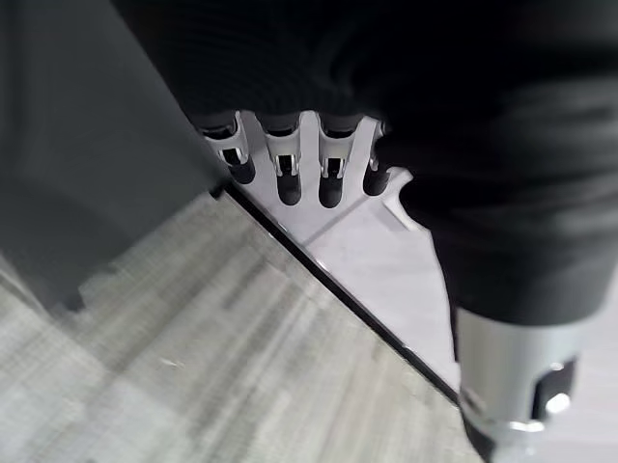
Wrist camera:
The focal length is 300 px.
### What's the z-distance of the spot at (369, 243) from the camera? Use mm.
708 millimeters.

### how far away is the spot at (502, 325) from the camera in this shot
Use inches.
2.7 inches.

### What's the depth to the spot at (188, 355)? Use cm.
61.1 centimeters.

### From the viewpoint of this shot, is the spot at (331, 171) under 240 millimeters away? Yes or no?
Yes.

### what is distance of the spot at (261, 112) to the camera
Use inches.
3.4 inches.

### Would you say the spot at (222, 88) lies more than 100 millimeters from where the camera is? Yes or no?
No.

